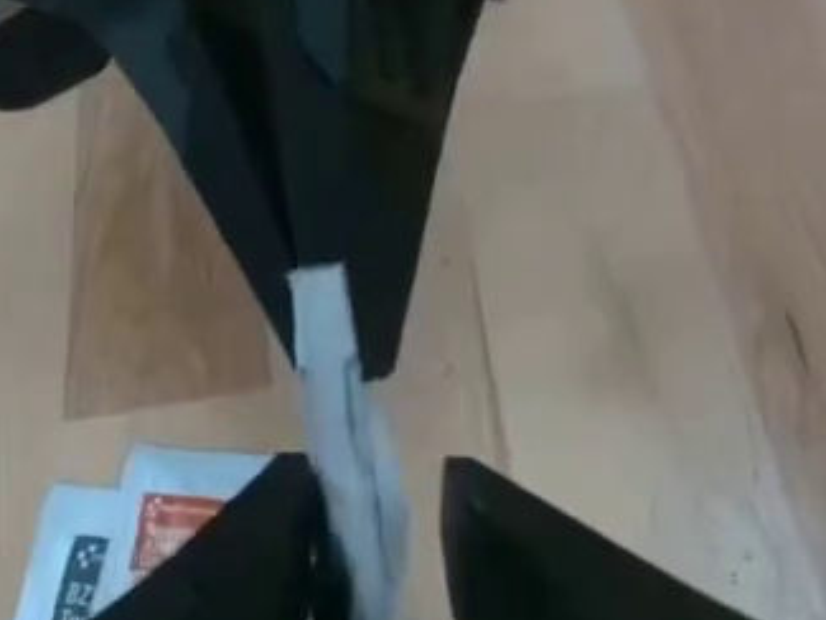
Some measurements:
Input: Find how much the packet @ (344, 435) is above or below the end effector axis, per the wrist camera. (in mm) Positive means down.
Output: -14
